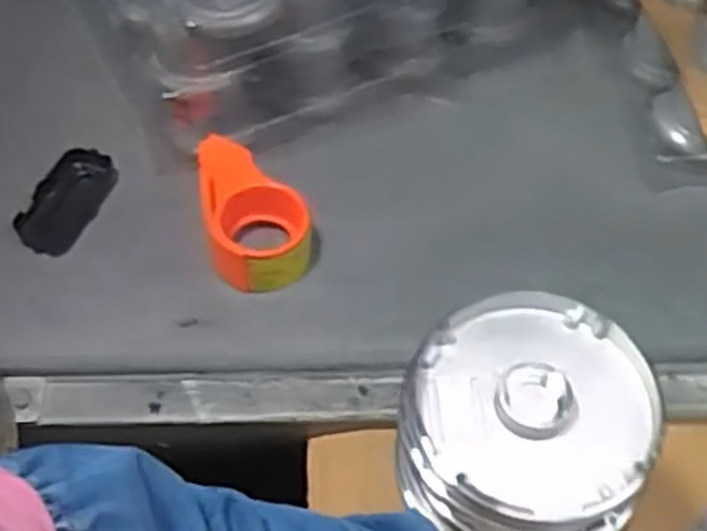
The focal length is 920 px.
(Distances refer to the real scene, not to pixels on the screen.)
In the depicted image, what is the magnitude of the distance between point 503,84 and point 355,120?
159 mm

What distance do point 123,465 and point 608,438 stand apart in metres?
0.279

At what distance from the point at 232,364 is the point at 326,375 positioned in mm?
80

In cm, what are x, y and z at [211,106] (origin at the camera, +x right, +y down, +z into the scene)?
(-13.3, -14.9, 86.4)

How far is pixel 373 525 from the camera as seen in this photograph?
18.73 inches

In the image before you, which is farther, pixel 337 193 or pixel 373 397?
pixel 337 193

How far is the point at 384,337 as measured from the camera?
0.773 meters

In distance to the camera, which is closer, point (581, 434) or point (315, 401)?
point (581, 434)

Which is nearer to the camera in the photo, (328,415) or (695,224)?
(328,415)

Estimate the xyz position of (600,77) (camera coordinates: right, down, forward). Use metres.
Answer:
(0.241, -0.183, 0.914)

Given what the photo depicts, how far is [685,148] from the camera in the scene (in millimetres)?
866

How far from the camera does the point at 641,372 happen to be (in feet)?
1.788

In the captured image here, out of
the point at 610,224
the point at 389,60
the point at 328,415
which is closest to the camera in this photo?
the point at 328,415

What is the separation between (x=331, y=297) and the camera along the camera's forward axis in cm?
79.8

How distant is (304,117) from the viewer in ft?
2.979

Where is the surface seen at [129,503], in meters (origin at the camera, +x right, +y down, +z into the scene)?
(-0.094, 0.099, 0.382)

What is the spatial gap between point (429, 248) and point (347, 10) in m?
0.213

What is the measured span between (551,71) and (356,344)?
361 mm

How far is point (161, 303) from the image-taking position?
2.676ft

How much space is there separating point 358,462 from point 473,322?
9.61 inches

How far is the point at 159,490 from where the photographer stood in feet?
1.384

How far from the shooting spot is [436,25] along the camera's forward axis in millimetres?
887

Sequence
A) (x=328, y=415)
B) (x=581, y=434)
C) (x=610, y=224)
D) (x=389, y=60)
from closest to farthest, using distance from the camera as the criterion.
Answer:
(x=581, y=434) < (x=328, y=415) < (x=610, y=224) < (x=389, y=60)
